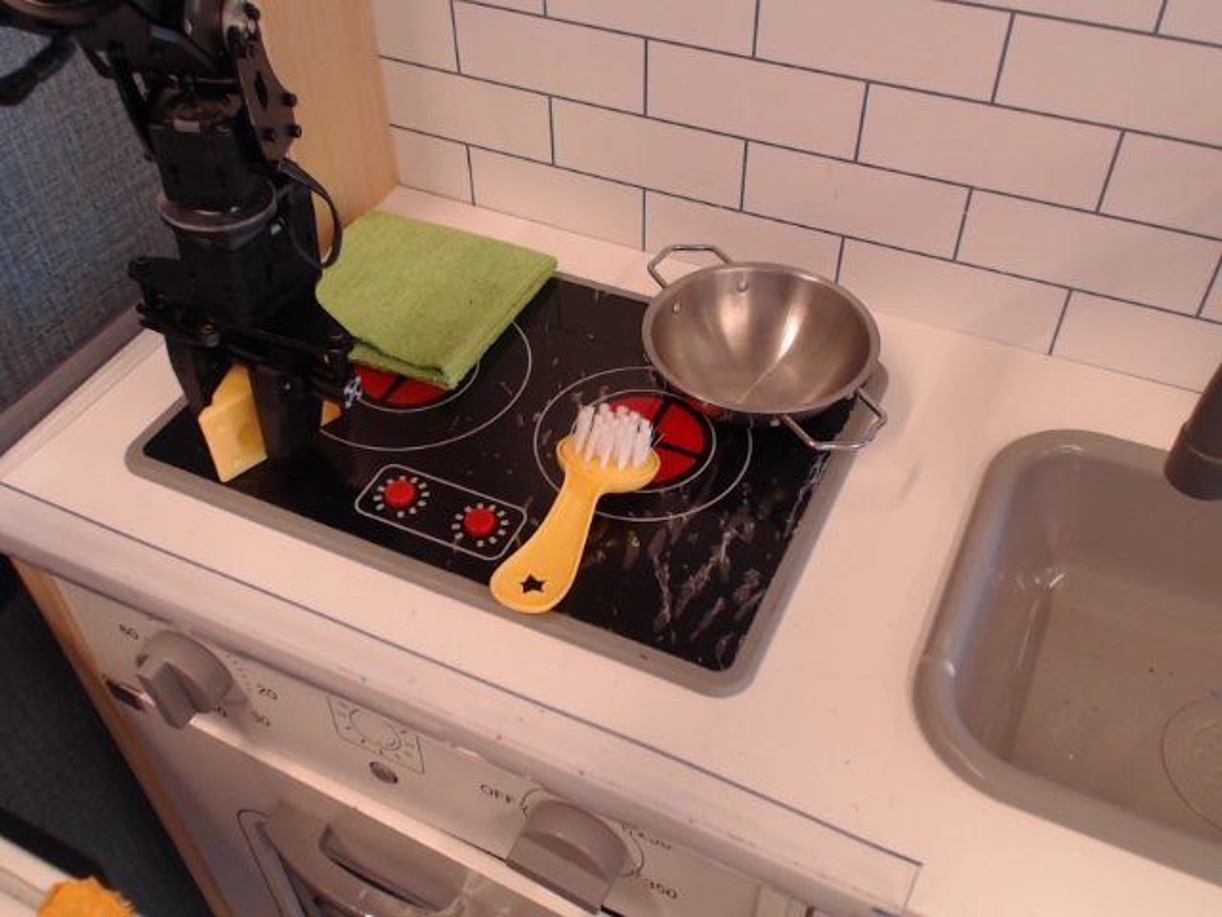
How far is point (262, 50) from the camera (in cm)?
37.9
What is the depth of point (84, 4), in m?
0.288
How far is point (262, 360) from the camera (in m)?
0.447
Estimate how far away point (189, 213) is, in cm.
40.0
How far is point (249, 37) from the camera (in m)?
0.369
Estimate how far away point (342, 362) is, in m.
0.432
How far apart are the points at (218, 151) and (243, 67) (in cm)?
3.3
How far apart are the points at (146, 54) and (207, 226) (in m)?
0.064
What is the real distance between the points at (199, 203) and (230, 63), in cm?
5.5
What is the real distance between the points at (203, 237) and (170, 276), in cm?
6.0
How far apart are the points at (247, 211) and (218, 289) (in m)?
0.036
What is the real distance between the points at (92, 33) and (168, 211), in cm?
8.0
